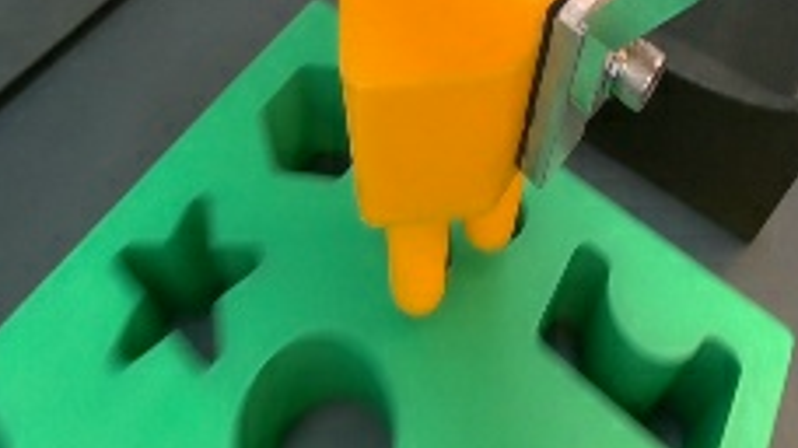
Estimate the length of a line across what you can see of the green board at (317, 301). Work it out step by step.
Real size ≈ 26.3 cm
Endpoints: (29, 301), (743, 301)
Size in pixels = 743 - 29 = 714 px
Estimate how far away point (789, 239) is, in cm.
26.5
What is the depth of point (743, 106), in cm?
23.0
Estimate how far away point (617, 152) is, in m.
0.29
